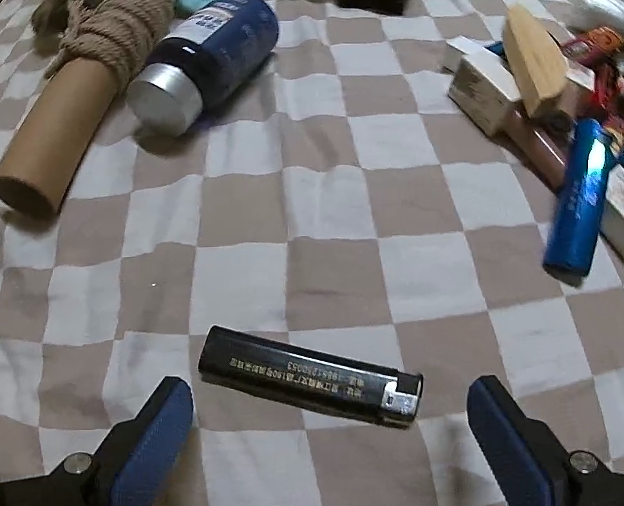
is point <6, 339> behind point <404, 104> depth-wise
nope
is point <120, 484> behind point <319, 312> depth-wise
nope
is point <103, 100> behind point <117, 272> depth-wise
yep
